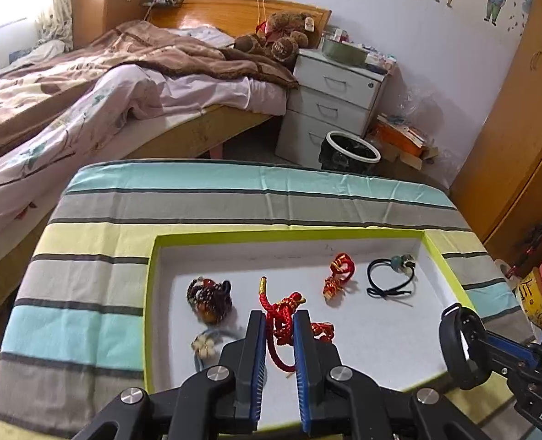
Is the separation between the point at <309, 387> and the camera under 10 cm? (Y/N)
Y
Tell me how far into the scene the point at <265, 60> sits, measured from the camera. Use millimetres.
The camera is 1178 mm from the point at <265, 60>.
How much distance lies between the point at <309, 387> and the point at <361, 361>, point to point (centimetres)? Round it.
Close to 15 cm.
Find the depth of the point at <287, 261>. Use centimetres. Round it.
About 26 cm.
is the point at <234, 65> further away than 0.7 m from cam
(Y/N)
Y
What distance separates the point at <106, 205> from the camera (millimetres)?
I'd say 271 mm.
